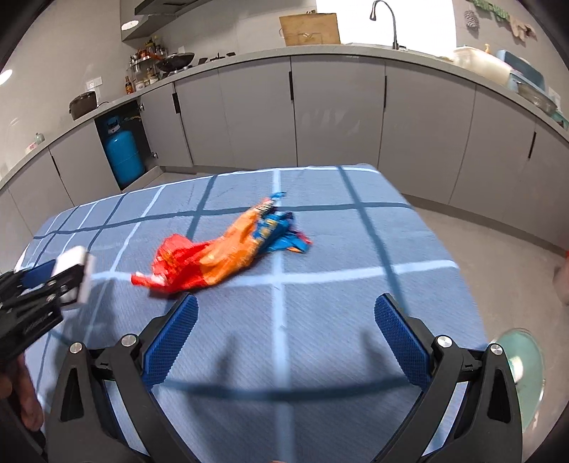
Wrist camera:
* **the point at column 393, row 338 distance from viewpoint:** 85 mm
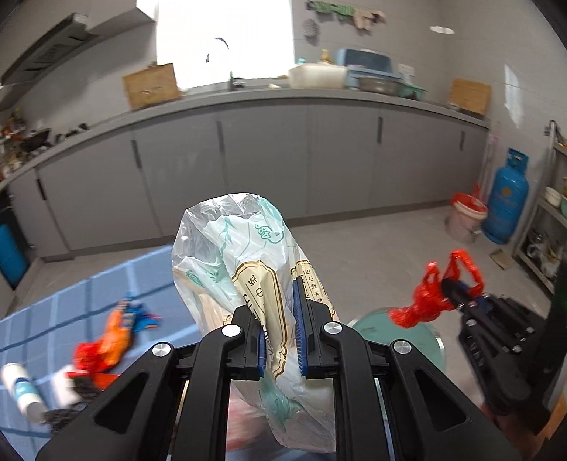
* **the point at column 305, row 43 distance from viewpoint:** 1196 mm
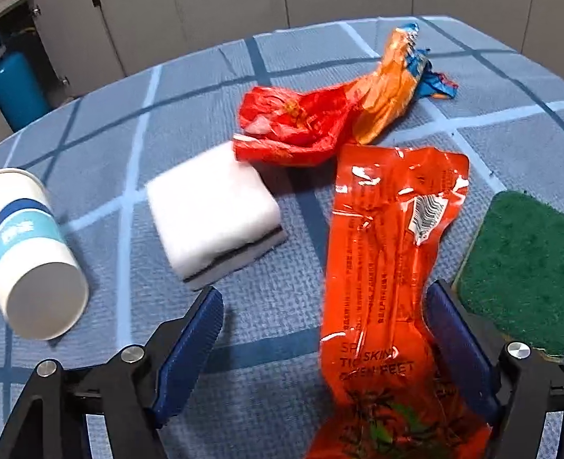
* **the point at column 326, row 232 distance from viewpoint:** 159 mm
